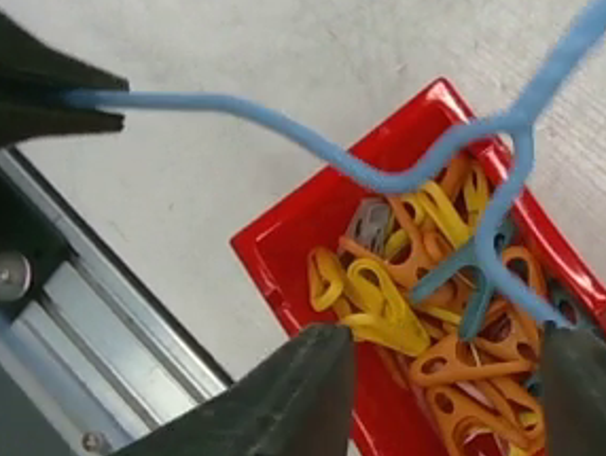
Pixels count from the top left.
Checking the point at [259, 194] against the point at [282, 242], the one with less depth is the point at [282, 242].
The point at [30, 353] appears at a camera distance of 0.505 m.
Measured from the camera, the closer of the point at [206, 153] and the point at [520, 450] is the point at [520, 450].
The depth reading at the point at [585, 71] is 0.401 m.
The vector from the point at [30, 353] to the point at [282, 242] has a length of 0.201 m.
